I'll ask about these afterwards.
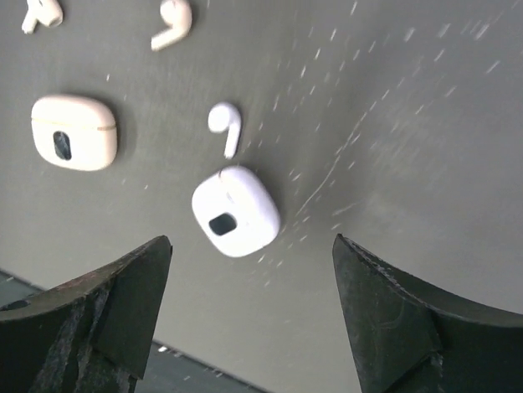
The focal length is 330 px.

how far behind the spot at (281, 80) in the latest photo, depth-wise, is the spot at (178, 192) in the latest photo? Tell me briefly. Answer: 1.4 in.
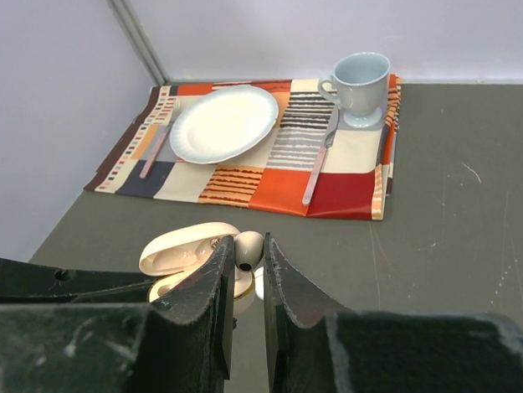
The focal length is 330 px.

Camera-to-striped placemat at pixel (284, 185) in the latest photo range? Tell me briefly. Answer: Roughly 20.6 in.
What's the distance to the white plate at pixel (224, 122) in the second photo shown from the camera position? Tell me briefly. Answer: 25.3 in from the camera.
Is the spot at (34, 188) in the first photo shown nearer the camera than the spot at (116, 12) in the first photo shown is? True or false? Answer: false
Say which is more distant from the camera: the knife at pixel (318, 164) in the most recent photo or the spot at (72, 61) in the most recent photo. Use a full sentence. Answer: The spot at (72, 61) in the most recent photo is farther.
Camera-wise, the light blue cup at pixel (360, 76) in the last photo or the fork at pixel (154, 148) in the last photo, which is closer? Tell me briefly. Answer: Pretty sure it's the light blue cup.
